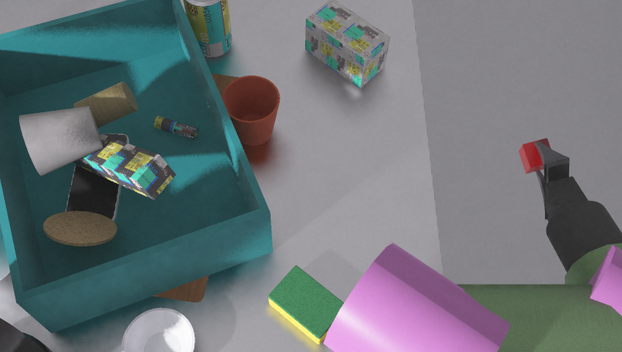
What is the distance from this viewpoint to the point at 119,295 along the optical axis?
80.7 centimetres

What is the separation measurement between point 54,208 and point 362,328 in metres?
0.56

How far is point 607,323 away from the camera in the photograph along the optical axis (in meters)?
0.54

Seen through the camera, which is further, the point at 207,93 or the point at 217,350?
the point at 207,93

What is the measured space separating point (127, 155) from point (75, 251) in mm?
163

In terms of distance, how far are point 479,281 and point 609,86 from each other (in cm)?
85.3

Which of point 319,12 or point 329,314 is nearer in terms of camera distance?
point 329,314

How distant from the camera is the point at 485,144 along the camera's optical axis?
2.00 m

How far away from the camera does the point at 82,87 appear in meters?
1.01

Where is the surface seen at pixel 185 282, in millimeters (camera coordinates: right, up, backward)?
(-165, -141, -853)

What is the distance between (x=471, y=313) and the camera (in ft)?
1.68

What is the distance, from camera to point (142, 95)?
100.2 centimetres

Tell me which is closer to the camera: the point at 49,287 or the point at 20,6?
the point at 49,287

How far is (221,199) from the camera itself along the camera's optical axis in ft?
3.00

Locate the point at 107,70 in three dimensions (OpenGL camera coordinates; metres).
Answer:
(-0.322, 0.167, -1.024)

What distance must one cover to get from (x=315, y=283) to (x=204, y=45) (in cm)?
42.9

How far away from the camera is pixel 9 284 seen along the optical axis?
850mm
